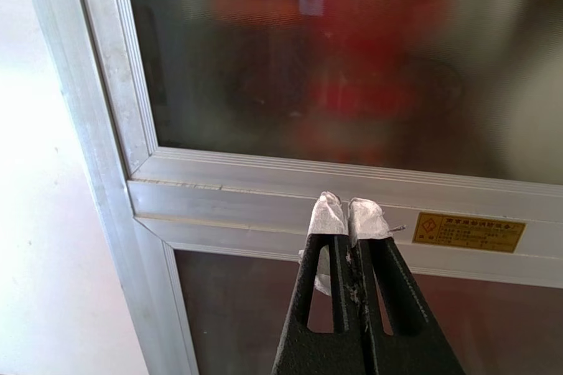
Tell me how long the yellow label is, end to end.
~3.6 in

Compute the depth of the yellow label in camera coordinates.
~13.9 in

